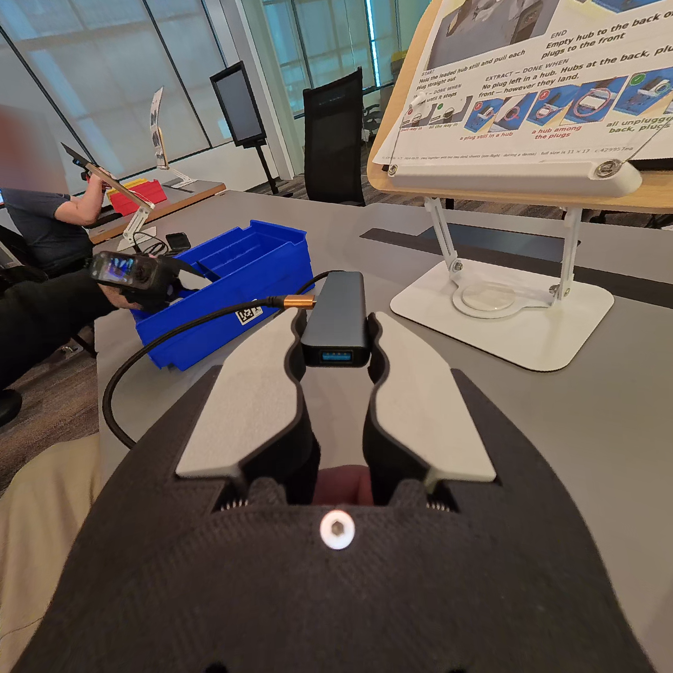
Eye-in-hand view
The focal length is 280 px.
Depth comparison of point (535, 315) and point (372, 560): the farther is point (535, 315).
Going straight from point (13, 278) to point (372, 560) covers 1.988 m.
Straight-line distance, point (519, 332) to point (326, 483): 0.268 m.
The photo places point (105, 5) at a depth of 3.234 m.
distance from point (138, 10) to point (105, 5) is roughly 0.337 m
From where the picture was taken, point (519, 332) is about 0.324 m away.
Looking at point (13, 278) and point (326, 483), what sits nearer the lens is point (326, 483).
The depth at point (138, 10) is 3.394 m.
